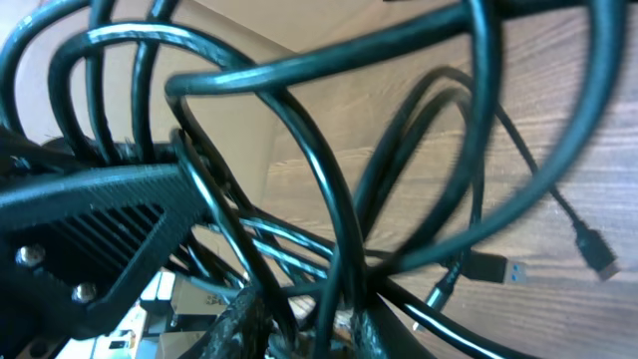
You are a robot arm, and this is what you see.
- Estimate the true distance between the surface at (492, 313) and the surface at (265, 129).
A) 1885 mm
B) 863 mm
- B
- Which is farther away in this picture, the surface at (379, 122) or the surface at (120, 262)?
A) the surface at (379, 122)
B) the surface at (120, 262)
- A
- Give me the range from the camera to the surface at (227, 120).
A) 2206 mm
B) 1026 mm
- B
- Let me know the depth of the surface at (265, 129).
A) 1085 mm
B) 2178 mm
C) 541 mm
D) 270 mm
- A
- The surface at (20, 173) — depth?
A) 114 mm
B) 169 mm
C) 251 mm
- A
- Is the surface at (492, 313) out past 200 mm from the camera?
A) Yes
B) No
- A
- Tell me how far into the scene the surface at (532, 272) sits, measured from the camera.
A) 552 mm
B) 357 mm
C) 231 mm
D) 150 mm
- B
